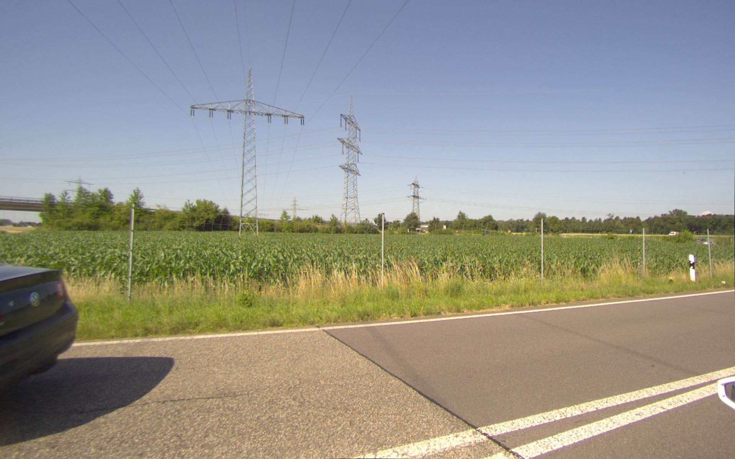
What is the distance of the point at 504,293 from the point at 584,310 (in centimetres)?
170

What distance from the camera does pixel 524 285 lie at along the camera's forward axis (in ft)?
32.9

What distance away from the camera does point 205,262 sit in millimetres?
11067

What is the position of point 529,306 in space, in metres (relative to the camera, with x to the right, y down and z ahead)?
(3.31, 1.49, 7.84)

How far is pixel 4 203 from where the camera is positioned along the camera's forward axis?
79.2m

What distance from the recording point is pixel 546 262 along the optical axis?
15.0 meters

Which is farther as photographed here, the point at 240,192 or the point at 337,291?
the point at 240,192

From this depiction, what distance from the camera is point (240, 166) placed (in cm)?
7136

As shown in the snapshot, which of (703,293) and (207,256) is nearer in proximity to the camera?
(703,293)

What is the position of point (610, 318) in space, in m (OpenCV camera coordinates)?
(4.36, 1.50, 6.83)

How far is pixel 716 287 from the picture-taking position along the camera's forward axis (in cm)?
1126

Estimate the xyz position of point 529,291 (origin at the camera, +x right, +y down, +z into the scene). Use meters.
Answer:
(3.74, 1.34, 8.84)

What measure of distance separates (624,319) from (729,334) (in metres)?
1.34

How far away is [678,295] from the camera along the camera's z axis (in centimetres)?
959

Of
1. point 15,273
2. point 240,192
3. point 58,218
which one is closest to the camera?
point 15,273

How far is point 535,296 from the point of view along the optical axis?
341 inches

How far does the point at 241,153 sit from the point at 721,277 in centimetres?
7073

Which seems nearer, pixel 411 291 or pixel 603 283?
pixel 411 291

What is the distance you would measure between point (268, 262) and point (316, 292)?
5.74 meters

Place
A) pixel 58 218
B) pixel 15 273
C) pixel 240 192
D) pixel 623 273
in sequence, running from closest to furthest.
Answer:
pixel 15 273, pixel 623 273, pixel 240 192, pixel 58 218

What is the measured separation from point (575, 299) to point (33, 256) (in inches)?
378

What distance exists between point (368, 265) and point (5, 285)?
10.8 meters

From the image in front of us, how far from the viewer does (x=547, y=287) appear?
389 inches
